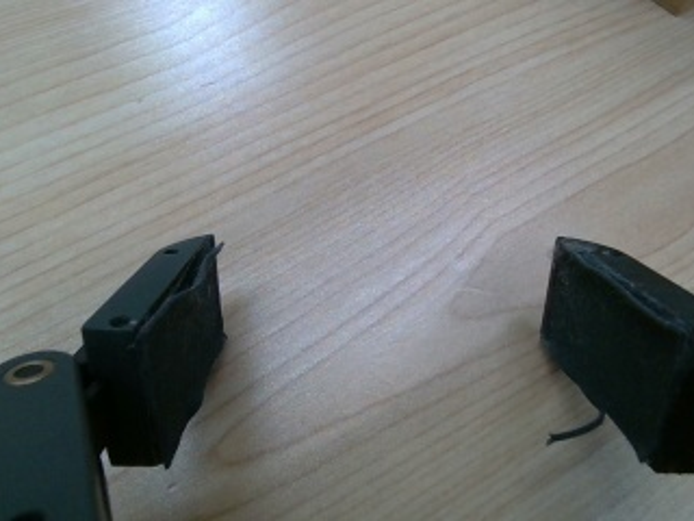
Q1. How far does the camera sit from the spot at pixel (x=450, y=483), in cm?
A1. 9.3 centimeters.

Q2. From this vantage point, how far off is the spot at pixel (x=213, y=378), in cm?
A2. 10.2 centimeters.

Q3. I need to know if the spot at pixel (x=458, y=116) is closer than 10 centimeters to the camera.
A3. No.

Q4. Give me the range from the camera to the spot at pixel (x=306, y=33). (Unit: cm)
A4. 15.2 centimeters.

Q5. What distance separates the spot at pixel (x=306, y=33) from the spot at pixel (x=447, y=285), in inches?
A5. 3.8 inches.

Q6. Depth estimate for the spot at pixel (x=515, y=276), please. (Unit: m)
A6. 0.114 meters.

